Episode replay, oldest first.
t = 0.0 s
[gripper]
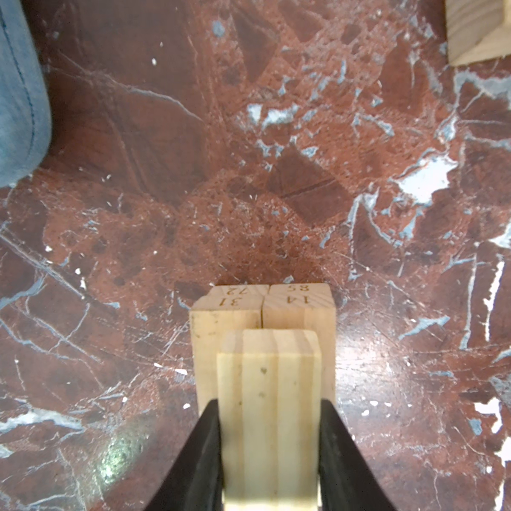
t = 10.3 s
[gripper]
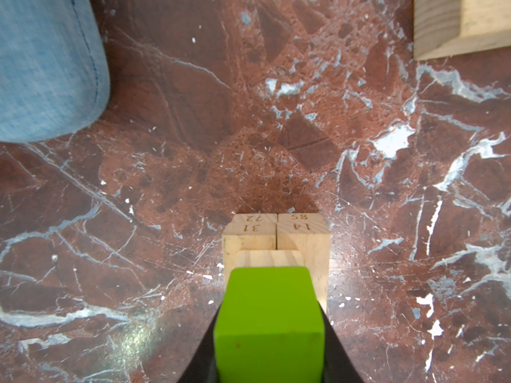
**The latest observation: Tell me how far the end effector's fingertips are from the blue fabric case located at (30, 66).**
13.0 cm.

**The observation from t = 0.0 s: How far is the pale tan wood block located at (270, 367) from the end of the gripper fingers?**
About 2.6 cm straight-line.

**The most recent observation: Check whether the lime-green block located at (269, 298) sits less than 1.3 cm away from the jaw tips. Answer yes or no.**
no

